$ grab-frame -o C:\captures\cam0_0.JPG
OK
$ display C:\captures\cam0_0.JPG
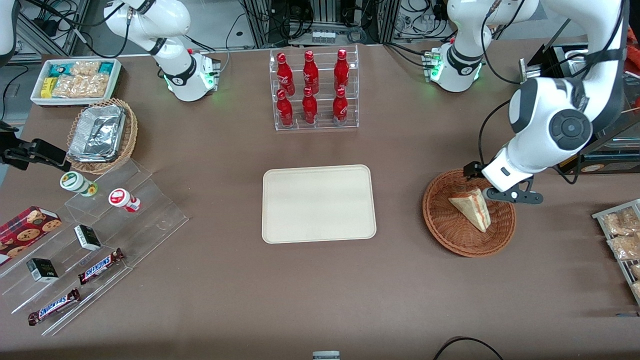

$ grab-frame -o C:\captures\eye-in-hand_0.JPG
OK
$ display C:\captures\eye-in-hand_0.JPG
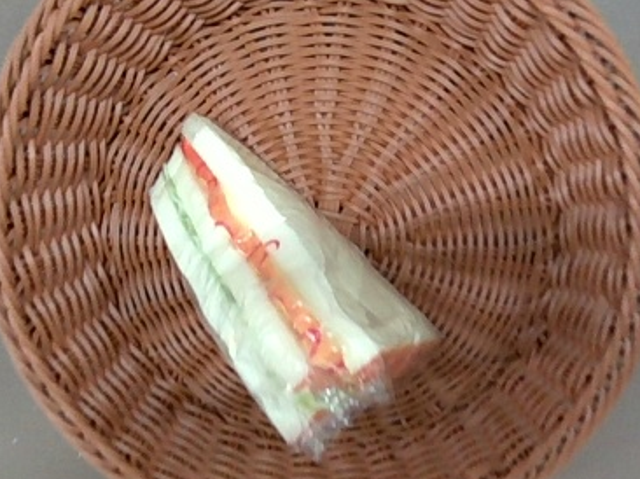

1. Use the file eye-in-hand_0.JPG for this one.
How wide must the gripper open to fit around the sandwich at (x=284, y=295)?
Around 0.06 metres.
